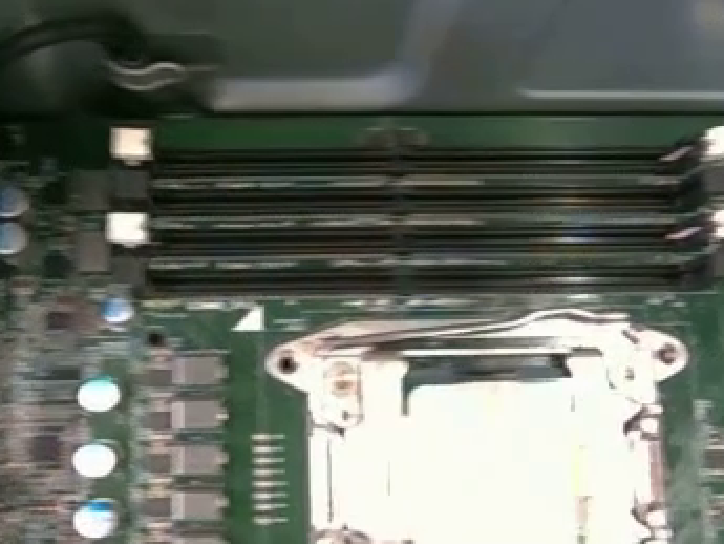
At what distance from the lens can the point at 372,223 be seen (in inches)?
8.20

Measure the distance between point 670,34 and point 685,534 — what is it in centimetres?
11.6

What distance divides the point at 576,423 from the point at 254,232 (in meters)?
0.09

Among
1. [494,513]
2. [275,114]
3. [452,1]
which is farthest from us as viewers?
[275,114]

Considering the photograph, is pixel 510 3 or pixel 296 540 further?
pixel 296 540

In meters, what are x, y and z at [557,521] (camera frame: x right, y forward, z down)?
(0.045, 0.193, 0.058)

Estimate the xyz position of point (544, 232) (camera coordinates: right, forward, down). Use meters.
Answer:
(0.045, 0.212, -0.010)

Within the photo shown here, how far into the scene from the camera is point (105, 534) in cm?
18.1

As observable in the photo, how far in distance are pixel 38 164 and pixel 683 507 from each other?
0.18 meters

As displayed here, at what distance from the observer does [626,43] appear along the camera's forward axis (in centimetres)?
19.0

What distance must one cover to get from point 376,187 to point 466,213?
23 mm

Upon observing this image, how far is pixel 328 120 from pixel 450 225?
0.134 feet

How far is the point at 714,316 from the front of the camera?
0.21 m

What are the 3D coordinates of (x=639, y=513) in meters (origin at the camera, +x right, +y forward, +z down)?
(0.064, 0.198, 0.057)

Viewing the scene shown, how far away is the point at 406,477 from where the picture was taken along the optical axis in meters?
0.19

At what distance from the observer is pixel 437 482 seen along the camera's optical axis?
0.630ft

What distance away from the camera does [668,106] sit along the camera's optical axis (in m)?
0.22

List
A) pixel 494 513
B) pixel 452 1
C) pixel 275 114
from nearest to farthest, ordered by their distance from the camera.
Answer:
1. pixel 452 1
2. pixel 494 513
3. pixel 275 114

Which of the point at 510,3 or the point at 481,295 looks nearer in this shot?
the point at 510,3

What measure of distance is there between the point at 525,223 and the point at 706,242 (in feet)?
0.14

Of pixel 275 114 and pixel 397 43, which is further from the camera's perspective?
pixel 275 114

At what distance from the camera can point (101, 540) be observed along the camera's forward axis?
187 millimetres

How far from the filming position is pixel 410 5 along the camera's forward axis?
0.564 feet
